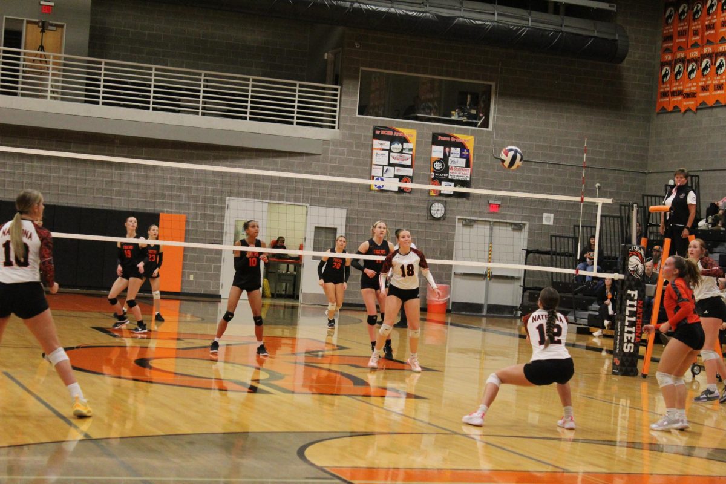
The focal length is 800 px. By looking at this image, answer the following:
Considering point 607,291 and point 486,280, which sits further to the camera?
point 486,280

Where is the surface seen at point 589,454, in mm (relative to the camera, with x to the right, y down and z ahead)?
(1804, 1688, 6383)

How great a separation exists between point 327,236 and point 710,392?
39.5 feet

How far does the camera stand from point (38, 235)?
20.2 feet

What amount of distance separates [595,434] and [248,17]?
1761cm

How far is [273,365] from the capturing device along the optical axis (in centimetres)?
983

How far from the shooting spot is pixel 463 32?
19156mm

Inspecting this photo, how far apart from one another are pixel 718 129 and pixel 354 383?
1499cm

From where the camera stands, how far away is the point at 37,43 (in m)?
20.1

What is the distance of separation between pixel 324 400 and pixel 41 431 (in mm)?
2839

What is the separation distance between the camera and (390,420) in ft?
23.2

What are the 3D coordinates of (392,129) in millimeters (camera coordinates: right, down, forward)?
(756, -2909, 20672)

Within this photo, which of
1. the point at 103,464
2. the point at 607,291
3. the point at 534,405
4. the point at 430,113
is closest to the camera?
the point at 103,464

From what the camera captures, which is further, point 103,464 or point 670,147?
point 670,147

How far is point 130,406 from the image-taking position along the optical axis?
6816 millimetres

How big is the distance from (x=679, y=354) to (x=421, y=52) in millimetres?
14764

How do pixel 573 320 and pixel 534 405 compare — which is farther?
pixel 573 320

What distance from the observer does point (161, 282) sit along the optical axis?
19766mm

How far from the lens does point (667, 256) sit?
11508mm

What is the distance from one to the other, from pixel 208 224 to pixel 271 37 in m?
5.89

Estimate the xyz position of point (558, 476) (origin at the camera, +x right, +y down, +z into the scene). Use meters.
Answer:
(1.35, 1.62, 5.53)

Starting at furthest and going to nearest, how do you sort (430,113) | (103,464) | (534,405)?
(430,113), (534,405), (103,464)

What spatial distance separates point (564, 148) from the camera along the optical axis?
2192 centimetres
